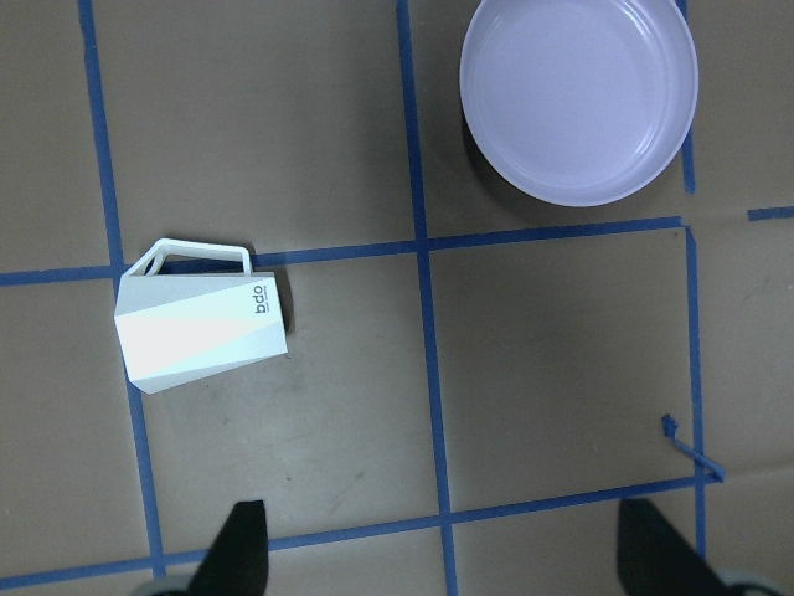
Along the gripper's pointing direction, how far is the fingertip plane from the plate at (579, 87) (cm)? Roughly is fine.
34
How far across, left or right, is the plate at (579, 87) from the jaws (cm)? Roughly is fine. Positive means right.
14
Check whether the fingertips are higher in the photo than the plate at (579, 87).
no
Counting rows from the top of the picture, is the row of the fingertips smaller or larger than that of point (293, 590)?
smaller
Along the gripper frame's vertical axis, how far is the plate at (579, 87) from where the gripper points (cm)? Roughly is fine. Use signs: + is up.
20
